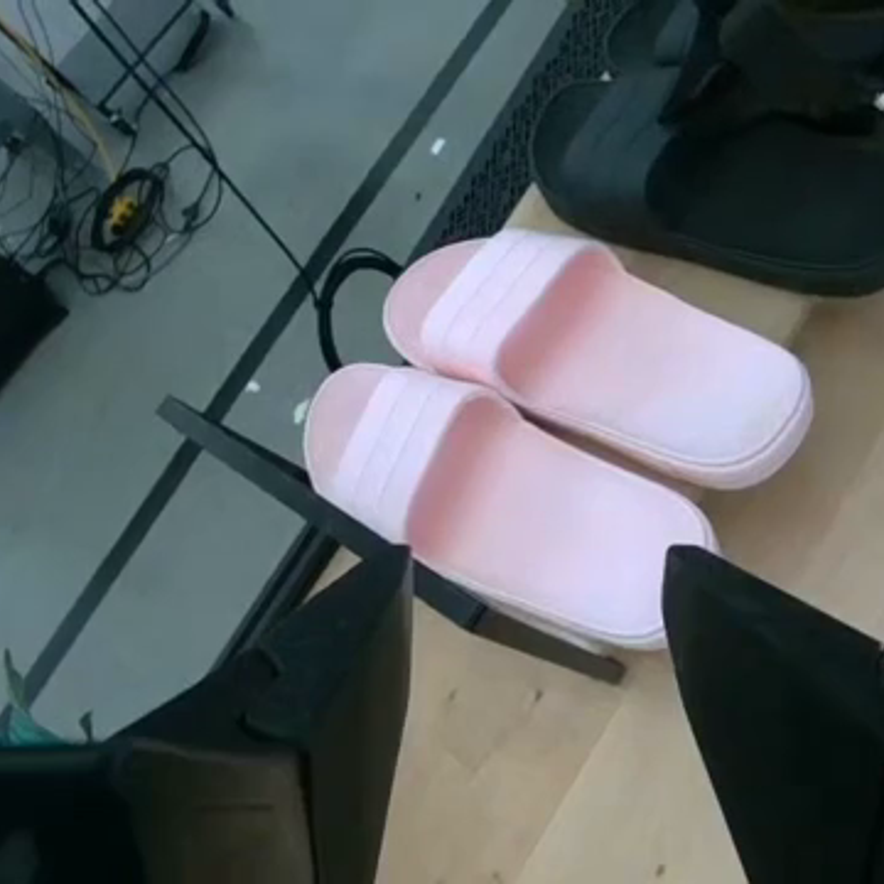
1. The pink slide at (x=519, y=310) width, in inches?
3.5
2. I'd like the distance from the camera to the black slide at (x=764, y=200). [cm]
41.1
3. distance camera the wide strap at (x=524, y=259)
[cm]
42.6
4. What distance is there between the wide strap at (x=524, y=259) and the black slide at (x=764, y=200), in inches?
5.0
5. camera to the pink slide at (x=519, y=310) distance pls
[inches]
15.9
